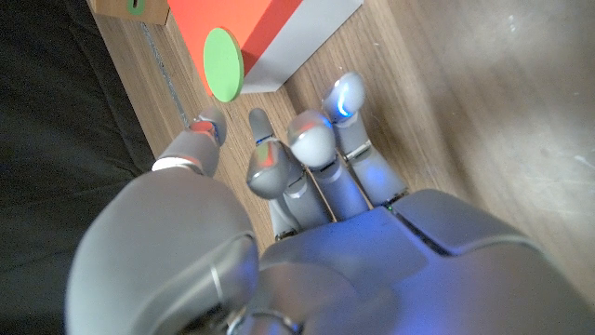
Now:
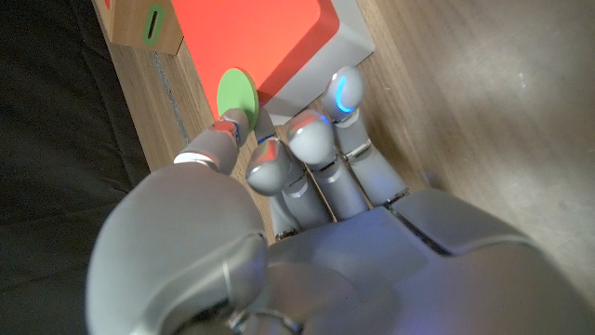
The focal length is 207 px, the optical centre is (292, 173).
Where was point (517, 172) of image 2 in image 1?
[502, 122]
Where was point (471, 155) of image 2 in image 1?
[459, 108]
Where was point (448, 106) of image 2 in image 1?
[437, 58]
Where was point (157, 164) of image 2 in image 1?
[158, 143]
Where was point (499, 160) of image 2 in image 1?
[486, 111]
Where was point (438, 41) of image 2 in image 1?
out of view
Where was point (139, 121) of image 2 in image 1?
[136, 99]
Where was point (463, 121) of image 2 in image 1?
[452, 73]
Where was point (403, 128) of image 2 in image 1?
[393, 86]
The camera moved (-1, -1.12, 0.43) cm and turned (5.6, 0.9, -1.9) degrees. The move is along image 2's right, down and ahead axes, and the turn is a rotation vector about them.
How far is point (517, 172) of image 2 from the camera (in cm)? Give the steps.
Same point in image 1: (502, 122)
Lens distortion: small
Without the rotation = (502, 122) rotated by (-5.6, -0.9, 1.9) degrees = (493, 150)
Disparity in x = 493 − 517 = -24 px
Pixels from centre = 493 − 292 = 201 px
Depth = (focal length × move right − pixels from centre × move ahead) / disparity = (207 × (-1) − 201 × 0.43) / (-24) = (-207 − 86.43) / (-24) = -293.43 / (-24) = 12.2 cm
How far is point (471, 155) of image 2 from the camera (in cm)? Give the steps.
Same point in image 1: (459, 108)
Lens distortion: small, but non-square pixels can throw off triangulation
Depth ≈ 13.9 cm
